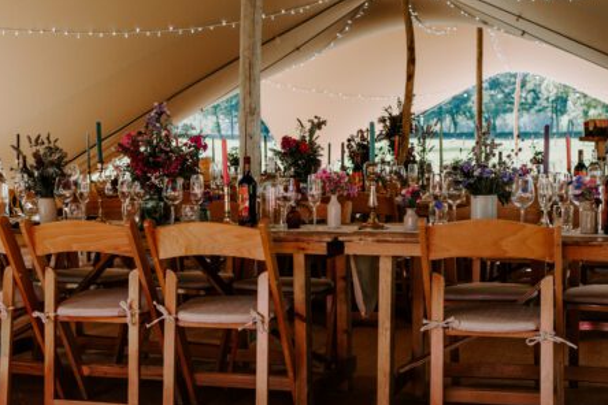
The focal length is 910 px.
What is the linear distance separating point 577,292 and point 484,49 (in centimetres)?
1229

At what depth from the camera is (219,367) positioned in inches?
166

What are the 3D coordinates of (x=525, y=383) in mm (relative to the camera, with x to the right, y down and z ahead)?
(1023, 841, 4227)

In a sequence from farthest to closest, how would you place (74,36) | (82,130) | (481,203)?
1. (82,130)
2. (74,36)
3. (481,203)

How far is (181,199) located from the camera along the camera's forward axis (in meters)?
4.15

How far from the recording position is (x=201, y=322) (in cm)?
341

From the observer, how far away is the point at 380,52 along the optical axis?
1570 cm

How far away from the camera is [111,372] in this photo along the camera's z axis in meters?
3.81

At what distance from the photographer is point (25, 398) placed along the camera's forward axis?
13.5 ft

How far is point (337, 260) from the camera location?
13.3 ft

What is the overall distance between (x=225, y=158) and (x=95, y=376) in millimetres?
2081

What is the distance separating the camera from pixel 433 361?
10.6ft

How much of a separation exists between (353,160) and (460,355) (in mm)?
4113

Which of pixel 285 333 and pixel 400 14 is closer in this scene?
pixel 285 333

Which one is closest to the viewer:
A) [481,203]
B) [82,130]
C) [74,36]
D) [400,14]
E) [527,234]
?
[527,234]

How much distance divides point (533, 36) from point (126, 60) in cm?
538

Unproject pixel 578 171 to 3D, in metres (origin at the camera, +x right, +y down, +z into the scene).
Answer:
(1.24, -0.14, 4.16)

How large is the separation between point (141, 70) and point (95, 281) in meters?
5.71

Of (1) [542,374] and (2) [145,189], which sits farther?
(2) [145,189]

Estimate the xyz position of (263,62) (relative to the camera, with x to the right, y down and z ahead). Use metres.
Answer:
(-0.56, -1.92, 12.54)

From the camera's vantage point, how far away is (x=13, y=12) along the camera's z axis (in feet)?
24.1

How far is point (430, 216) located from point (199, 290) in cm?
124

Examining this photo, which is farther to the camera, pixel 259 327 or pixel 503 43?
pixel 503 43
